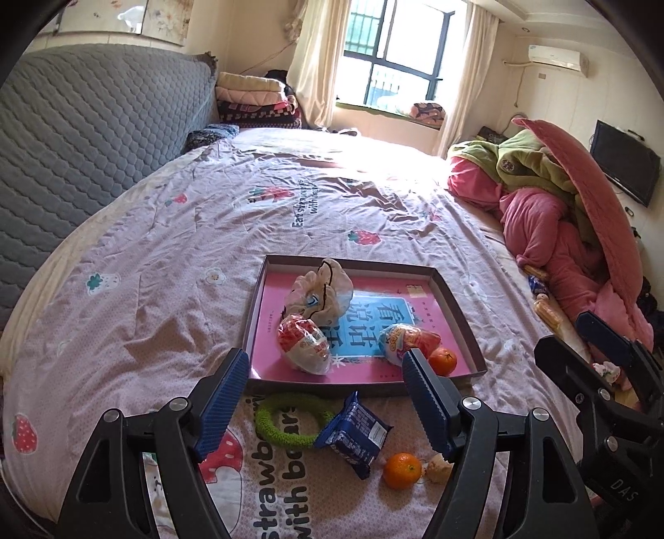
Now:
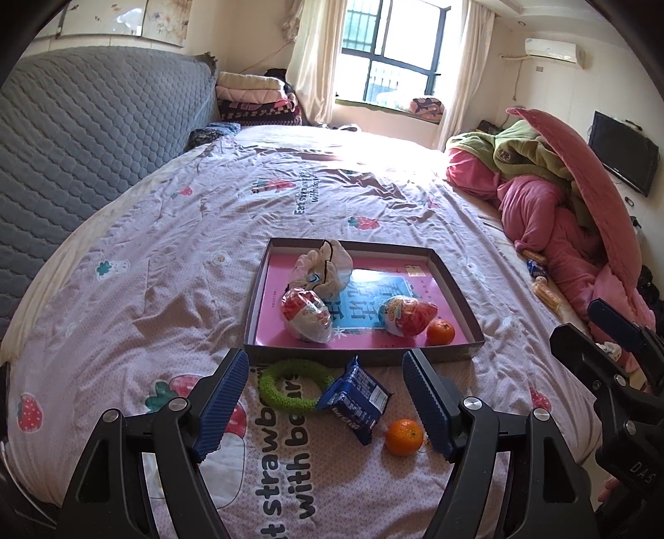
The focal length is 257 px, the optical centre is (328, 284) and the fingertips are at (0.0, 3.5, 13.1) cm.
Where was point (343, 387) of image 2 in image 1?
[342, 426]
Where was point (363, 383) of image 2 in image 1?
[362, 421]
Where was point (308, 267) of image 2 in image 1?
[306, 289]
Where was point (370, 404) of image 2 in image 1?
[369, 440]
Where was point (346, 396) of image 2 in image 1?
[345, 436]
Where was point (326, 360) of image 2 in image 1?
[324, 393]
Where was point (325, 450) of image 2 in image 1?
[323, 484]
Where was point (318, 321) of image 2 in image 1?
[316, 353]
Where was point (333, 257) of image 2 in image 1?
[332, 280]
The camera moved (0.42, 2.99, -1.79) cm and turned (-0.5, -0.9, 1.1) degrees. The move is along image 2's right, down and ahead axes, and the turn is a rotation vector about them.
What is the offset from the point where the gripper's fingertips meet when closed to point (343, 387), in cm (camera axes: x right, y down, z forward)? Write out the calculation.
In image 1: (342, 426)
Lens distortion: too large to triangulate
Depth ≈ 22.3 cm
Right of the camera ≈ 1.4 cm
Down from the camera ≈ 9.6 cm
Offset = (right, down, depth) - fingertips = (1.4, 9.6, 22.3) - (0.0, 3.5, 13.1) = (1.4, 6.1, 9.2) cm
Is that point where the fingertips would close? no
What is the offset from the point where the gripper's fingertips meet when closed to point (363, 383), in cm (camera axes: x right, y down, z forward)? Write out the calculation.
In image 1: (362, 421)
Lens distortion: too large to triangulate
Depth ≈ 23.4 cm
Right of the camera ≈ 3.4 cm
Down from the camera ≈ 9.7 cm
Offset = (right, down, depth) - fingertips = (3.4, 9.7, 23.4) - (0.0, 3.5, 13.1) = (3.4, 6.2, 10.3) cm
Is that point where the fingertips would close? no
